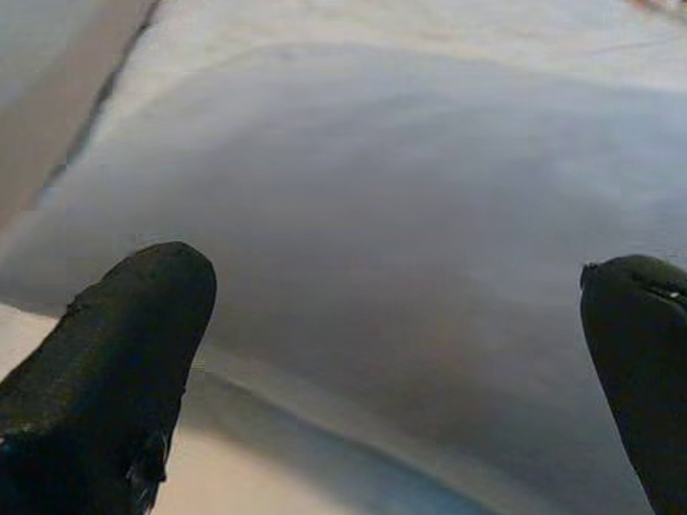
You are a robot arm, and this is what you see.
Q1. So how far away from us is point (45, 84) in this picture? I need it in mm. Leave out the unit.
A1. 473

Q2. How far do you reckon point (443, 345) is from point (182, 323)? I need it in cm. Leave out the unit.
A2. 10.6

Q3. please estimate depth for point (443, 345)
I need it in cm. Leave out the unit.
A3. 17.9

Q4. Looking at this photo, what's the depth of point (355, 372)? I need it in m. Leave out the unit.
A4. 0.191

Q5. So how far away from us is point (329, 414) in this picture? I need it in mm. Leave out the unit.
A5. 205

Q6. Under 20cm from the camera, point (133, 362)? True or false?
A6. True

